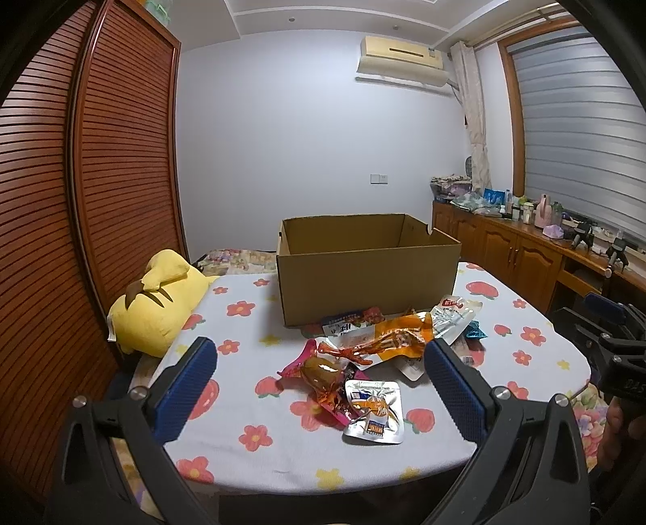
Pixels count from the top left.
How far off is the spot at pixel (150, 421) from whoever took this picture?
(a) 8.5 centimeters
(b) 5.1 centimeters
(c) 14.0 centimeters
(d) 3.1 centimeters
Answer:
(b)
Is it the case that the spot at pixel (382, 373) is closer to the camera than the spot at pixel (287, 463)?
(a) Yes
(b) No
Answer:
(b)
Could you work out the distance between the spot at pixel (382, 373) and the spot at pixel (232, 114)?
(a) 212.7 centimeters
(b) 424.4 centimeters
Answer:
(a)
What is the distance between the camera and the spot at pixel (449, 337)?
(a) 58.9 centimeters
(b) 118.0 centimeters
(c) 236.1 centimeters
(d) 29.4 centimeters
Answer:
(d)
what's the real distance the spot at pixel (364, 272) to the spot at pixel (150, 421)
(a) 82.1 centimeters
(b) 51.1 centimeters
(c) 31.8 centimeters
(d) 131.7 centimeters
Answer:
(c)
